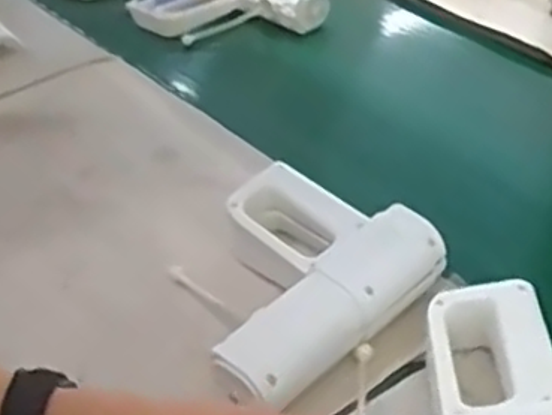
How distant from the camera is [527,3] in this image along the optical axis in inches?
52.64

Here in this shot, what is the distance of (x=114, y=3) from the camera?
1399 mm

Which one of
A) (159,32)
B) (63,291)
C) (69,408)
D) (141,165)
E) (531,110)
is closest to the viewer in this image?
(69,408)

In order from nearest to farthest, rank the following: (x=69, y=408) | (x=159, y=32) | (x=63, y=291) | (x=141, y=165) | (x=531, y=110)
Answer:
1. (x=69, y=408)
2. (x=63, y=291)
3. (x=141, y=165)
4. (x=531, y=110)
5. (x=159, y=32)

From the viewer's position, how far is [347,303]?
0.683 m

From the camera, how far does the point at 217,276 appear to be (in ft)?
2.664

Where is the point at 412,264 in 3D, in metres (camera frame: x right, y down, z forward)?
(0.107, 0.045, 0.708)

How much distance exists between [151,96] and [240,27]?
0.296 metres

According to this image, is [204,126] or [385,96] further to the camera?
[385,96]

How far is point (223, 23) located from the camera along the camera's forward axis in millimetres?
1276

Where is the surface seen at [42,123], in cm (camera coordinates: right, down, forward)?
(-26.1, -9.4, 104.7)

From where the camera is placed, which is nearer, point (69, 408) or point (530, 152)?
point (69, 408)

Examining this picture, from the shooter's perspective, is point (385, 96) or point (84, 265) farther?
point (385, 96)

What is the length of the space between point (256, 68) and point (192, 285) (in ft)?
1.880

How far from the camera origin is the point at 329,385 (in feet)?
2.226

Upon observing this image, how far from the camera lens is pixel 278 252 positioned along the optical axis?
0.805 m

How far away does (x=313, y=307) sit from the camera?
0.682m

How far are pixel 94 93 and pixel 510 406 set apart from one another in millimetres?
692

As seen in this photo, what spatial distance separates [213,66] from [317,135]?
0.656ft

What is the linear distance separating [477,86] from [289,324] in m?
0.667

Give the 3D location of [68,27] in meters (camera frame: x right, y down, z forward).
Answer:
(-0.294, -0.255, 1.323)

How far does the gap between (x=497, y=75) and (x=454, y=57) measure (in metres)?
0.080

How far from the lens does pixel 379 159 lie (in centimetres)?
136.6
